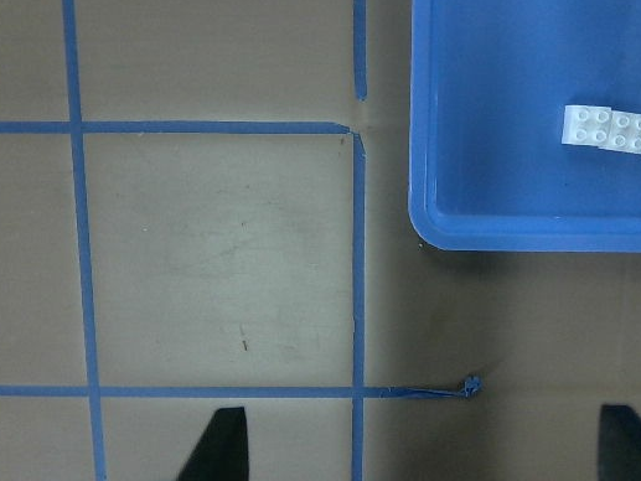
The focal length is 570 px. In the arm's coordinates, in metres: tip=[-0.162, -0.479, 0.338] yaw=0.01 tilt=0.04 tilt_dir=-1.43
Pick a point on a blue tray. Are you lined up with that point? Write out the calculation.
Blue tray: pixel (549, 10)
Going straight down, the gripper lands at: (393, 212)
Gap right in the image ~ 0.131 m
Gap up in the image ~ 0.171 m
Image right, in the arm's axes = (cos(yaw), sin(yaw)) = (cos(0.01), sin(0.01)) = (1.000, 0.010)
Image up, in the arm's axes = (-sin(yaw), cos(yaw)) = (-0.010, 1.000)
Move = gap right * image right + gap up * image up = 0.131 * (1.000, 0.010) + 0.171 * (-0.010, 1.000) = (0.129, 0.172) m
Target = tip + move = (-0.162, -0.479) + (0.129, 0.172) = (-0.033, -0.307) m
Distance to move = sqrt(0.129**2 + 0.172**2) = 0.215 m
Lined up (within 0.02 m)? 0.215 >= 0.02, so no
